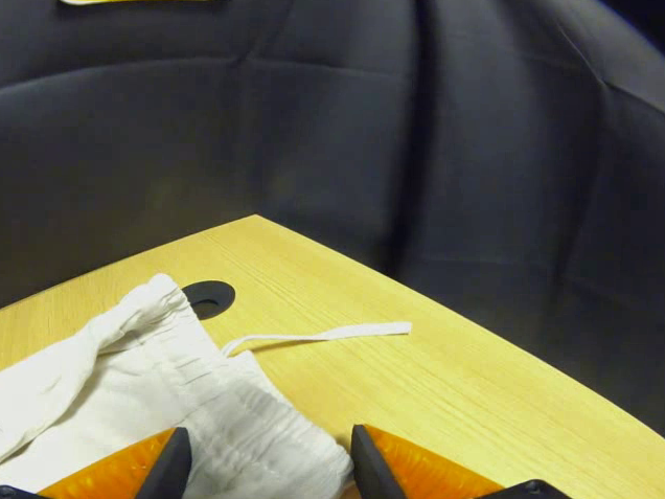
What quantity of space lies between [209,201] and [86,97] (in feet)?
0.704

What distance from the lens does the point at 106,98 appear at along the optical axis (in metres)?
0.234

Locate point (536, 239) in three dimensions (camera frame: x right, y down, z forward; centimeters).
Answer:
(36.2, -3.4, 50.9)

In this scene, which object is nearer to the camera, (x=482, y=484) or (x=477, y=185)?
(x=482, y=484)

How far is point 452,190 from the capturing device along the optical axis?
53.9cm

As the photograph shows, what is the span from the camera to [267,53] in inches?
12.74

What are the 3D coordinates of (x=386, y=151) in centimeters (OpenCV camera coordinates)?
(9.8, -19.2, 55.1)

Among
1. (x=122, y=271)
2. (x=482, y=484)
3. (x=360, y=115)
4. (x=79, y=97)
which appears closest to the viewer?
(x=482, y=484)

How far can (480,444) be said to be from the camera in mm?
158

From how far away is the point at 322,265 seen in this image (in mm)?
340

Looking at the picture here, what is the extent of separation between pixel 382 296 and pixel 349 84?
1.128ft

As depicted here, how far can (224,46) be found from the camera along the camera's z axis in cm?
28.6

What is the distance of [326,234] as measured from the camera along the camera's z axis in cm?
56.5

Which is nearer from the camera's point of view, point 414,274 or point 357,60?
point 357,60

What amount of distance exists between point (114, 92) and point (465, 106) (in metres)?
0.513

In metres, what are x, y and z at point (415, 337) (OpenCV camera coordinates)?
(0.066, 0.073, 0.243)

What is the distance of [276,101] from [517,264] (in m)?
0.473

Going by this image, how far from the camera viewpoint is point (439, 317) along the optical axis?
266mm

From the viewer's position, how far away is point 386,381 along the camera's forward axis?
20.3 cm

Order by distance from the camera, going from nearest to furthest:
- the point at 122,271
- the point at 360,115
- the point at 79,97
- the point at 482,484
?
the point at 482,484 → the point at 79,97 → the point at 122,271 → the point at 360,115

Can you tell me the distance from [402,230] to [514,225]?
0.677 ft

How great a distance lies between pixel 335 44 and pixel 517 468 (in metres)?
0.520

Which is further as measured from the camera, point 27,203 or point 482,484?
point 27,203
